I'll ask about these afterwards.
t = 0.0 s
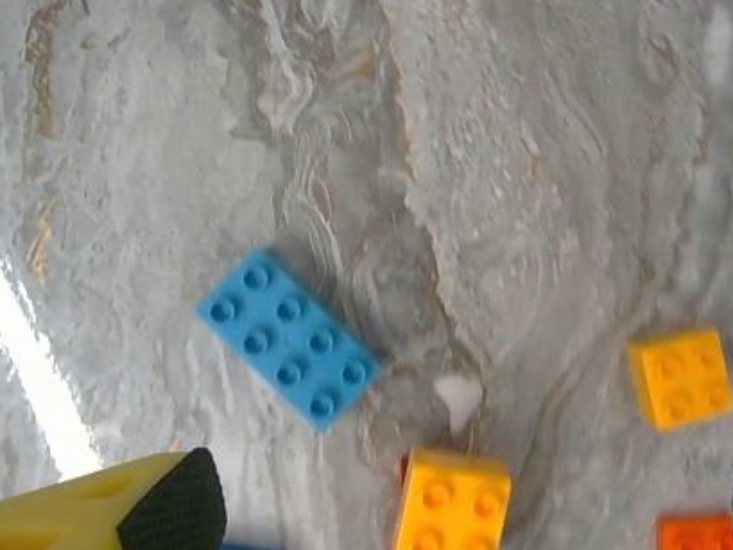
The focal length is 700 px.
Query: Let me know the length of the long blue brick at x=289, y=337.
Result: It measures roughly 0.063 m.
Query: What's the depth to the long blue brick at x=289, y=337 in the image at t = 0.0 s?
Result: Maybe 0.249 m.
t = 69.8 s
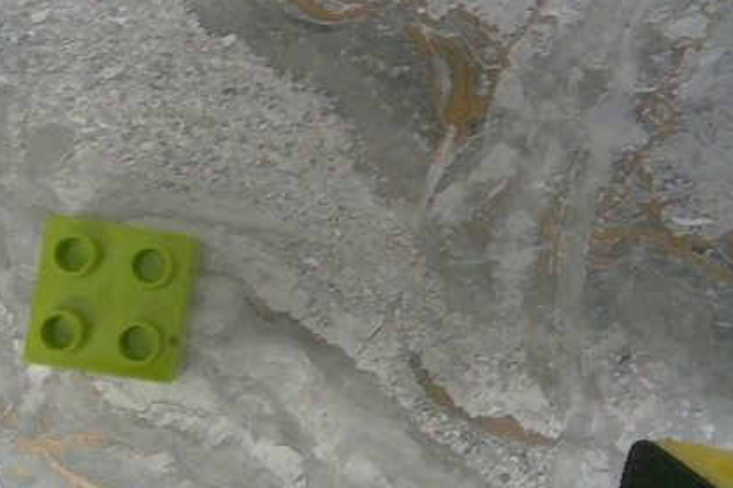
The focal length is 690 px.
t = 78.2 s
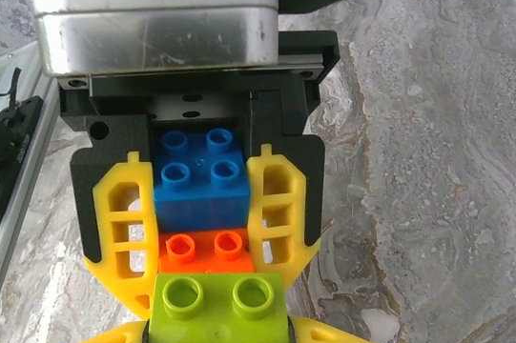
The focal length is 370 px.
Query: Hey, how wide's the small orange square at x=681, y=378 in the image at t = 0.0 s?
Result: Probably around 0.035 m.
